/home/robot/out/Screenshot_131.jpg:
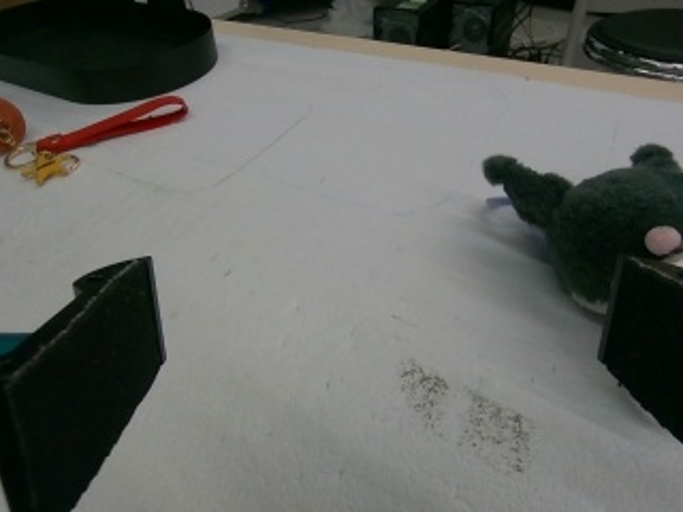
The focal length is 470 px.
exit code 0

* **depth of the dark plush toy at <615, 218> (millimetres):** 170
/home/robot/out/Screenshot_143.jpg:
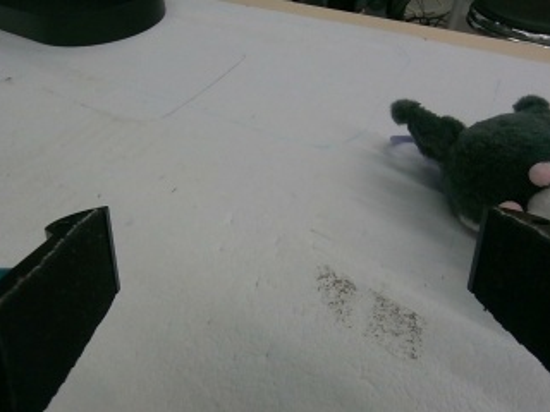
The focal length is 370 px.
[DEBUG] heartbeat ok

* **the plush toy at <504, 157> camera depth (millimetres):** 167
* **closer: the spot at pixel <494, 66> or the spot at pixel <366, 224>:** spot at pixel <366, 224>
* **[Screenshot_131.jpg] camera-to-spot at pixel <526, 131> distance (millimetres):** 310
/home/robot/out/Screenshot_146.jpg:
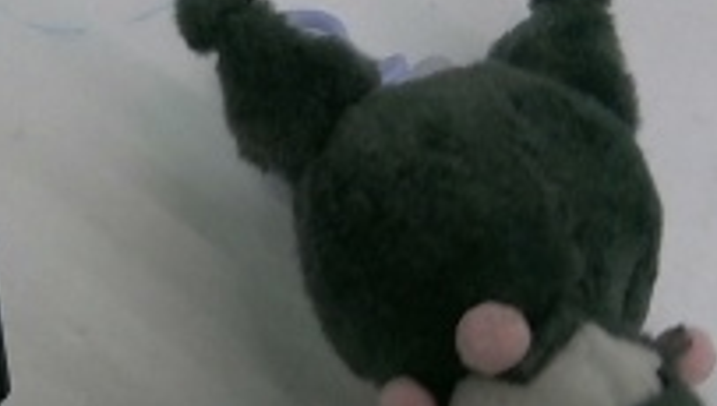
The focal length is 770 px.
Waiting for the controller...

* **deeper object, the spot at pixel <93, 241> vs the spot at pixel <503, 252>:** spot at pixel <93, 241>
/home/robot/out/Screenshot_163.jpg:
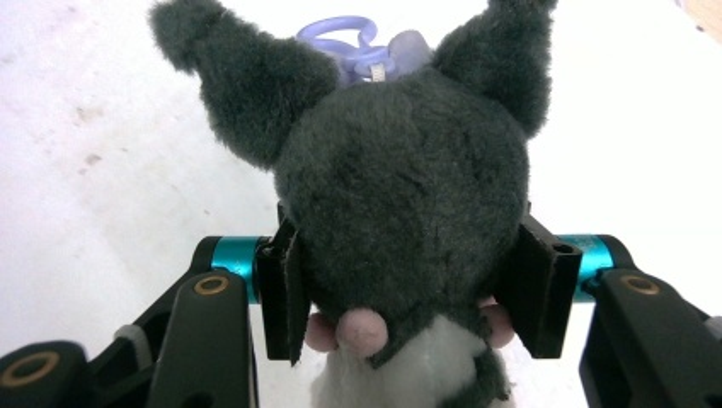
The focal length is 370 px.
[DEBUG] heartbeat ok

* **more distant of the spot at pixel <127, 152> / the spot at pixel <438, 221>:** spot at pixel <127, 152>
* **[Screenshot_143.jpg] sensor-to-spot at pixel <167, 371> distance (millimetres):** 148
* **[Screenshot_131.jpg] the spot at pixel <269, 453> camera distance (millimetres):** 162
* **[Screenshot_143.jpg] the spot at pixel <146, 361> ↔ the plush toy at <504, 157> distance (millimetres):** 175
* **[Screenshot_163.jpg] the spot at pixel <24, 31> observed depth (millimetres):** 250
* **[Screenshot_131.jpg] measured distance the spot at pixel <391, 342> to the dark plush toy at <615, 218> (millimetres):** 96
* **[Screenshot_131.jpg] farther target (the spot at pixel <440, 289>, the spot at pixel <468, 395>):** spot at pixel <440, 289>
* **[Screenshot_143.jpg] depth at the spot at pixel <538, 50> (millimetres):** 344
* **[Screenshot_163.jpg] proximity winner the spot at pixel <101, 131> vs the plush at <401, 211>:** plush at <401, 211>
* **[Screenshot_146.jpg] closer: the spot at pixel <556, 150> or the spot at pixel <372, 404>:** spot at pixel <556, 150>
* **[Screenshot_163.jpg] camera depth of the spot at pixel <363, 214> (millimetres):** 61
